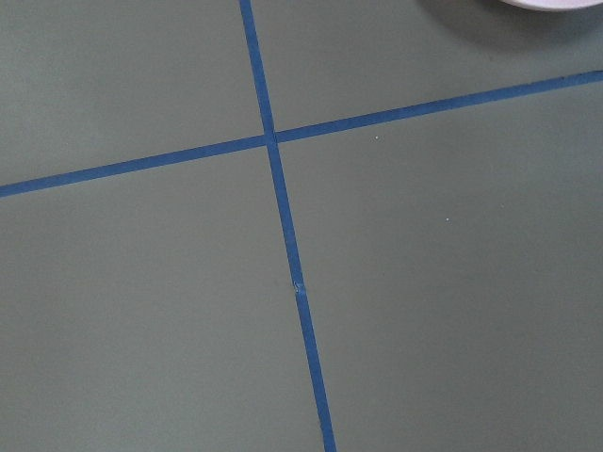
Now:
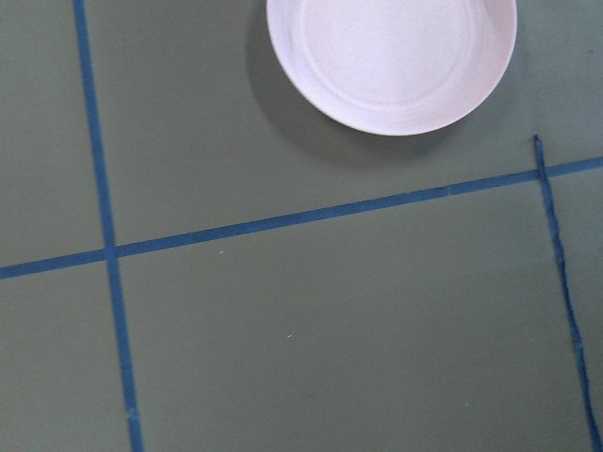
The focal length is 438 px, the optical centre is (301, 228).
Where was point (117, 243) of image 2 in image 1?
[276, 129]
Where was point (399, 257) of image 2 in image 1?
[554, 142]
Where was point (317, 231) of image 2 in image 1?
[470, 116]
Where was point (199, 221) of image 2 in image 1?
[353, 108]
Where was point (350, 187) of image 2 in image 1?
[504, 72]
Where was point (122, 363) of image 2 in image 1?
[284, 242]
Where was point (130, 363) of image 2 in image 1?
[291, 242]
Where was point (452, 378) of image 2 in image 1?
out of view
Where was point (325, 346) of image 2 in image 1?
[478, 230]
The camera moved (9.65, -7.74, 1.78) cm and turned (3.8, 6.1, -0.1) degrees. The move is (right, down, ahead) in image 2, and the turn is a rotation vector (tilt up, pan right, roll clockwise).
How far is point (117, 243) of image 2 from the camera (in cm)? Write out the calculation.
Match in image 1: (276, 129)
Lens distortion: small
Corrected for the turn = (276, 129) rotated by (-3.8, -6.1, 0.1) degrees = (230, 158)
Shift in x = 230 - 117 = 113 px
Pixels from centre = 230 - 301 = -71 px
Depth = (focal length * move right - pixels from centre * move ahead) / shift = (438 * 9.65 - (-71) * 1.78) / 113 = (4226.7 - (-126.38)) / 113 = 4353.08 / 113 = 38.5 cm
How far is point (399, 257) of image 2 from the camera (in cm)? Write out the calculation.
Match in image 1: (554, 142)
Lens distortion: small
Corrected for the turn = (554, 142) rotated by (-3.8, -6.1, 0.1) degrees = (493, 176)
Shift in x = 493 - 399 = 94 px
Pixels from centre = 493 - 301 = 192 px
Depth = (focal length * move right - pixels from centre * move ahead) / shift = (438 * 9.65 - 192 * 1.78) / 94 = (4226.7 - 341.76) / 94 = 3884.94 / 94 = 41.3 cm
